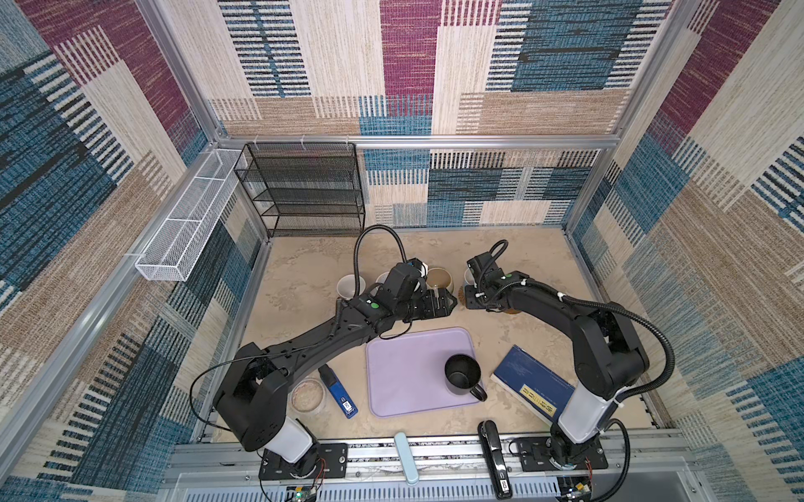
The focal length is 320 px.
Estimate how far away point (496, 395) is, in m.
0.846
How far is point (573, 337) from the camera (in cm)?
51.1
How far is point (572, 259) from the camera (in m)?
1.135
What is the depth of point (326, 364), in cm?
84.1
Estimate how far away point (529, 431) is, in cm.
79.1
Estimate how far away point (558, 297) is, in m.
0.566
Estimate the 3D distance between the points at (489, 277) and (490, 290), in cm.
6.0
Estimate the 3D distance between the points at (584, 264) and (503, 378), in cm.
59.4
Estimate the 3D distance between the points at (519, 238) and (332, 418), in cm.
88.0
